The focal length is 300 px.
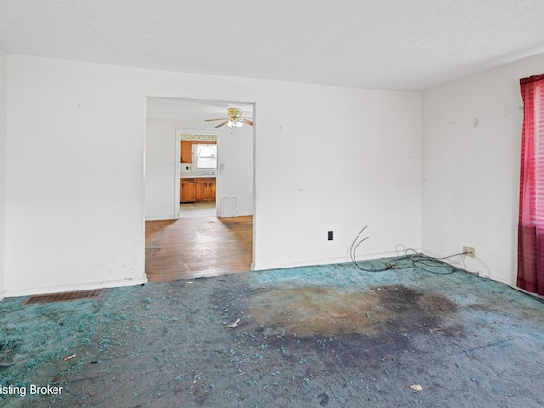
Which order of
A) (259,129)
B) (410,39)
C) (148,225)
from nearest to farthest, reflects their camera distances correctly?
(410,39) → (259,129) → (148,225)

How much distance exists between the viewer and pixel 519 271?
3005 millimetres

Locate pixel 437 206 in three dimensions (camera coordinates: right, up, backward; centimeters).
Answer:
(217, -4, -399)

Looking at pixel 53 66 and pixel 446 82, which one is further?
pixel 446 82

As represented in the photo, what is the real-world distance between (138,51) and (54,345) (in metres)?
2.40

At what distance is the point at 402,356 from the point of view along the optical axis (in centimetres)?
191

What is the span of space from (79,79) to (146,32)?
1070mm

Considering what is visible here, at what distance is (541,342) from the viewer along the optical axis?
210cm

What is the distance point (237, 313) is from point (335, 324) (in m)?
0.79

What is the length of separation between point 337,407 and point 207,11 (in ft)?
8.04

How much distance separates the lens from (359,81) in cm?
358

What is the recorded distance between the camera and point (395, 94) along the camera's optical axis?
4.05m

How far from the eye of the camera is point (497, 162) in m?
3.24

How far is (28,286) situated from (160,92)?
2.29 metres

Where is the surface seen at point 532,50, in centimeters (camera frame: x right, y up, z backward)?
(226, 134, -268)

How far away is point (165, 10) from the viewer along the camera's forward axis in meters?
1.95

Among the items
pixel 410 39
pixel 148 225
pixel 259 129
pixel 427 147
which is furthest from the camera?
pixel 148 225

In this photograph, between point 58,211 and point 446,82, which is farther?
point 446,82

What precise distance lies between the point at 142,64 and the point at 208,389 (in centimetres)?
287

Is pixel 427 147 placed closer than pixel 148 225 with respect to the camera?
Yes

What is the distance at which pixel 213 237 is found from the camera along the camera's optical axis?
5.21 metres

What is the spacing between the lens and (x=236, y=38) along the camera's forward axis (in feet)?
7.77

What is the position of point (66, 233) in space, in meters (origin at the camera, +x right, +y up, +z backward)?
(-2.02, -0.29, -2.84)
